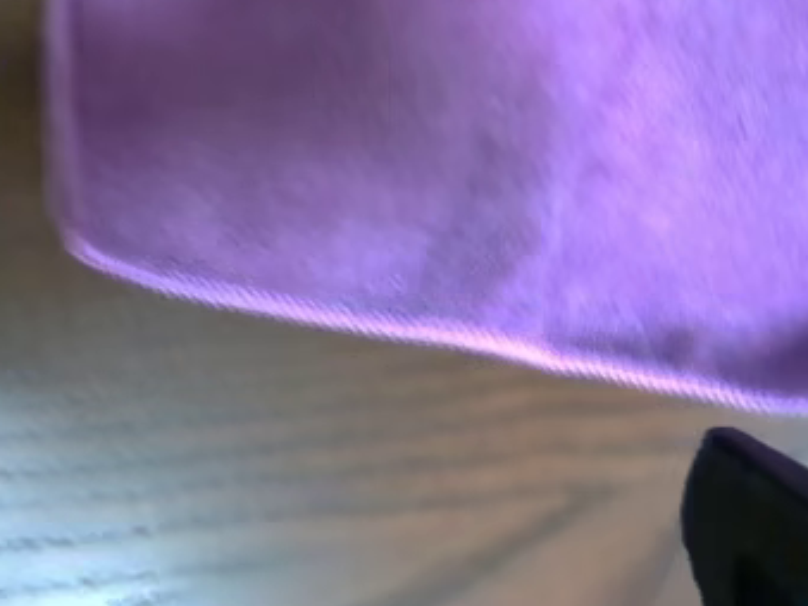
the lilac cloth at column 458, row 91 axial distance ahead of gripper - 12.0 cm
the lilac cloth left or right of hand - Right
